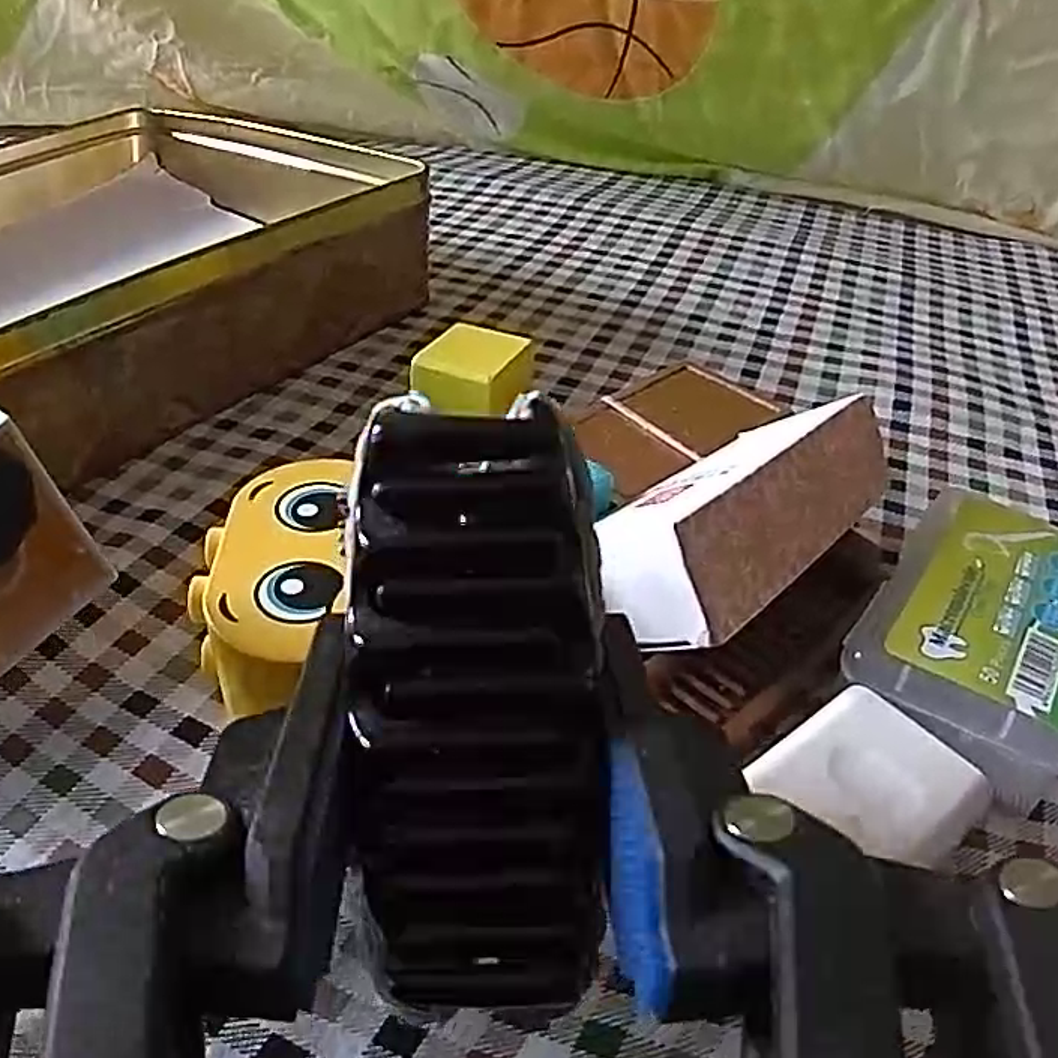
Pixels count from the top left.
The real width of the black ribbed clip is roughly 2.8 centimetres.
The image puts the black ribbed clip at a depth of 9.4 centimetres.
